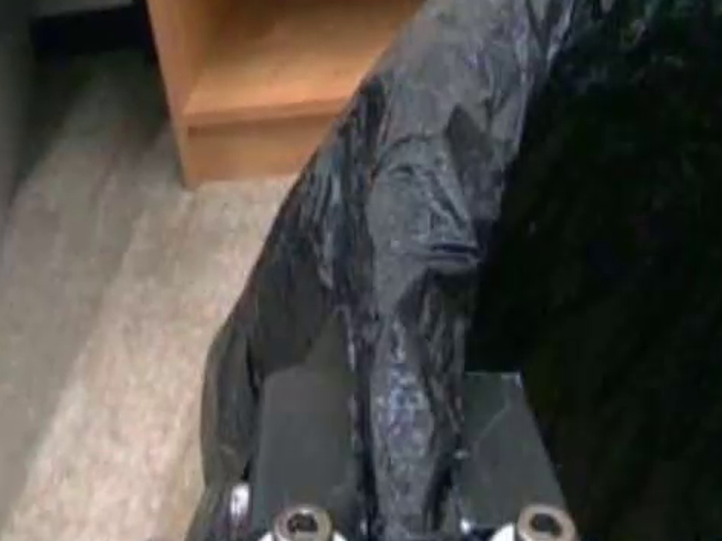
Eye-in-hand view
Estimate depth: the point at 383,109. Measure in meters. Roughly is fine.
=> 0.13 meters or so.
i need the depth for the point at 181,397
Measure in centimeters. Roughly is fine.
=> Roughly 60 centimeters from the viewpoint.
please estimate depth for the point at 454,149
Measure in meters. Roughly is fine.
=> Approximately 0.12 meters.
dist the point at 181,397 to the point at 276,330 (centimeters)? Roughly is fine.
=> roughly 47 centimeters
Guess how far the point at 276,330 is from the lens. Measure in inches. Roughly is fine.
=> Close to 6 inches.
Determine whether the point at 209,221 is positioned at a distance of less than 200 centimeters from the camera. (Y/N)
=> Y
